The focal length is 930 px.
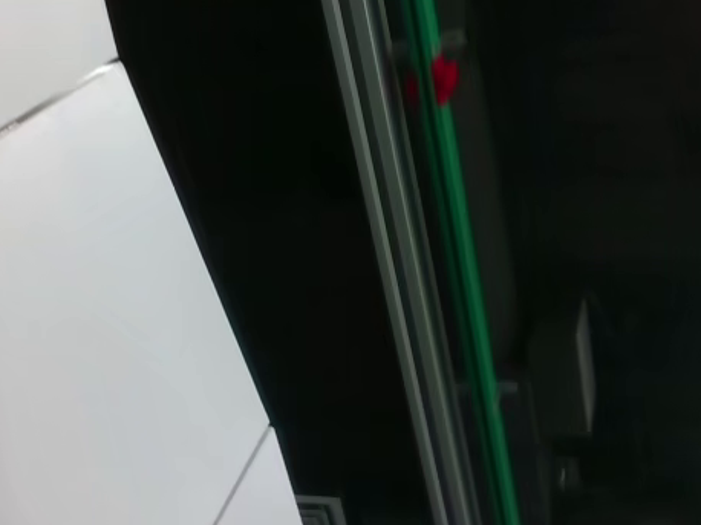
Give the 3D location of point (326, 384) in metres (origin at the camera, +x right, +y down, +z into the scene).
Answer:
(-0.056, 0.289, 2.191)

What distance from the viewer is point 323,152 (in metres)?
1.87

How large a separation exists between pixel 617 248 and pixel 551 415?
43.6 centimetres

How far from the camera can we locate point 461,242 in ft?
6.32

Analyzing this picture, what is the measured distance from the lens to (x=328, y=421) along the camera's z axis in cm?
225.8

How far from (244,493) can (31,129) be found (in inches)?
15.93

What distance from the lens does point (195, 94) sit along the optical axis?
1.91 metres

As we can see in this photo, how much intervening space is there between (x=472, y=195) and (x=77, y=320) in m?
1.45

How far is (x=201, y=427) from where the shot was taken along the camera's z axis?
803mm

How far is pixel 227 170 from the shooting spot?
1.97m

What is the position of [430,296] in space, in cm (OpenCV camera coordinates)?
(17.0, 7.1, 196.4)

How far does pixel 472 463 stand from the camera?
7.278 ft

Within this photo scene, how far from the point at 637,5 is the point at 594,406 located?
3.215 ft

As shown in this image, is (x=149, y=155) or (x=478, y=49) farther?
(x=478, y=49)

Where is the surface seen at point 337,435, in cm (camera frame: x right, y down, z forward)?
(-3.2, 42.2, 227.1)

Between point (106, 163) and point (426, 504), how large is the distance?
1761mm

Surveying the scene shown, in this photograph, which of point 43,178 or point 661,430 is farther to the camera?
point 661,430

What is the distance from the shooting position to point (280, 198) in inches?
77.18

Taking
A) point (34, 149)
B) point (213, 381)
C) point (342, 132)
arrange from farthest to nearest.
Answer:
point (342, 132) > point (213, 381) > point (34, 149)

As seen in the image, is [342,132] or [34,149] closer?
[34,149]

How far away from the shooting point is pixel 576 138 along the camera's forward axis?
1.98 m

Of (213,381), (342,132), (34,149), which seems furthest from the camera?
(342,132)

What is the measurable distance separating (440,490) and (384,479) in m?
0.18
